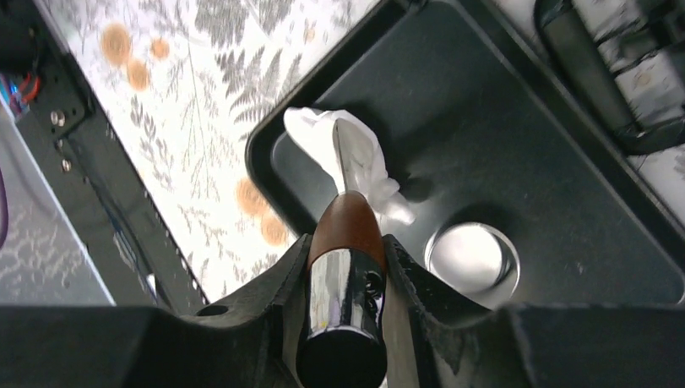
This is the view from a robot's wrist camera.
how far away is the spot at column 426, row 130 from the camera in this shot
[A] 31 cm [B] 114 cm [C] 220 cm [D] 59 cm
A

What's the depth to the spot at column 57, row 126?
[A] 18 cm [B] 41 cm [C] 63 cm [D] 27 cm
B

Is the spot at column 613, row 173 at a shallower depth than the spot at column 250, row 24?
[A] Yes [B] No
A

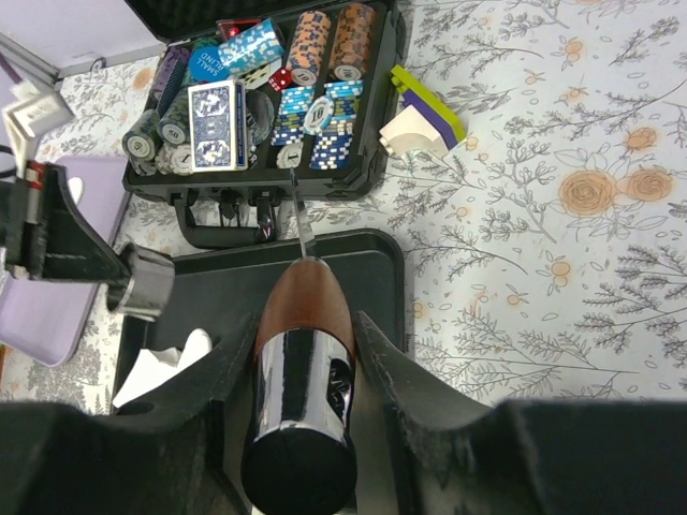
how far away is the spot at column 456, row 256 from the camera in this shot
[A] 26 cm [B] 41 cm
B

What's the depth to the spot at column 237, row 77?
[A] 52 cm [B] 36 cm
A

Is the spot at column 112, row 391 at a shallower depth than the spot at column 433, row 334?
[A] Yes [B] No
B

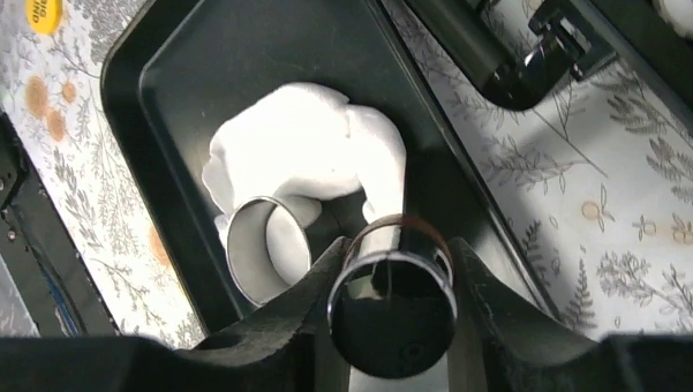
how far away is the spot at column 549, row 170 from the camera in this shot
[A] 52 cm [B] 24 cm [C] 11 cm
B

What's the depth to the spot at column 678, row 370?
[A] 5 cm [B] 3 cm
B

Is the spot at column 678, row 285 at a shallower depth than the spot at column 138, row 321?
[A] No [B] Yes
B

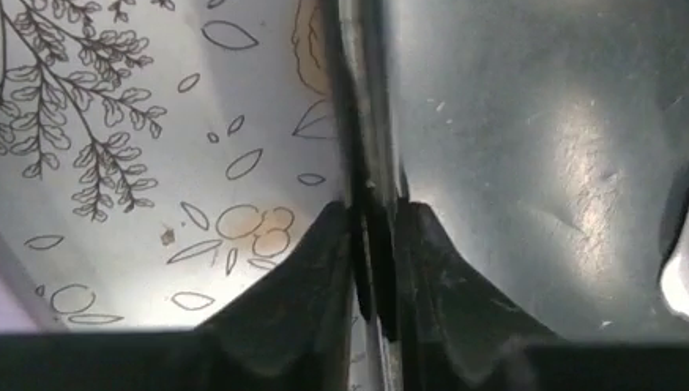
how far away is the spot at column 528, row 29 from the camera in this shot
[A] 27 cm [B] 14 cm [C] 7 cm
B

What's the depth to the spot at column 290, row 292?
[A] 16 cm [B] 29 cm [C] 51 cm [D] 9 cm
D

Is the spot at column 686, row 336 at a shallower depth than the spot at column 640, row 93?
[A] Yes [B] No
B

